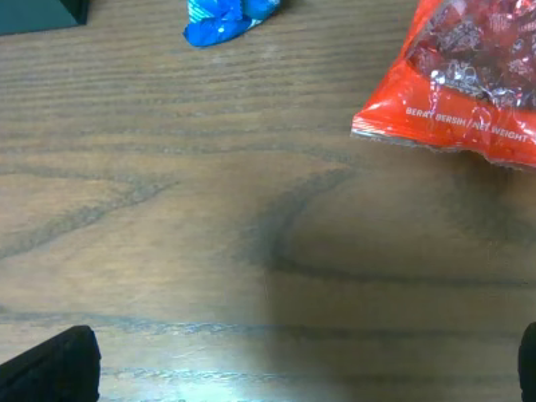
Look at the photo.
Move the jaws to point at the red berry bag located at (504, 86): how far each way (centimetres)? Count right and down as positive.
[7.8, -4.1]
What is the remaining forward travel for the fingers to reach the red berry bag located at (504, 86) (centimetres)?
10.1
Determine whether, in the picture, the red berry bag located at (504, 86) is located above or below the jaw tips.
above
